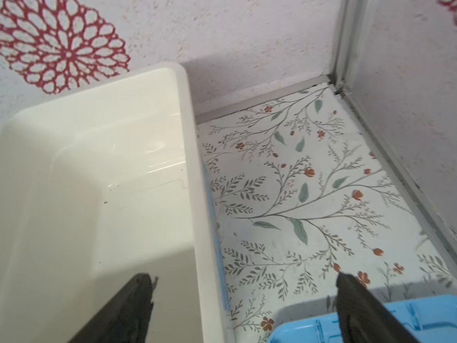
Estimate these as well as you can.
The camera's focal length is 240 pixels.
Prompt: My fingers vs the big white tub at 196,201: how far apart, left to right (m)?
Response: left: 0.037

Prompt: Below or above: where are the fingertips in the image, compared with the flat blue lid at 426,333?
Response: above

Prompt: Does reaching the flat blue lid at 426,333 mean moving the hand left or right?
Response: right

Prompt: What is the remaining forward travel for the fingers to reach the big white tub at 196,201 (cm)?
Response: 10.0

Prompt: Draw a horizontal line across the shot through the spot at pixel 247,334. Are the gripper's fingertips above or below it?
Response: above

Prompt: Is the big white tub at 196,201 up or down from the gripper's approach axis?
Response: down

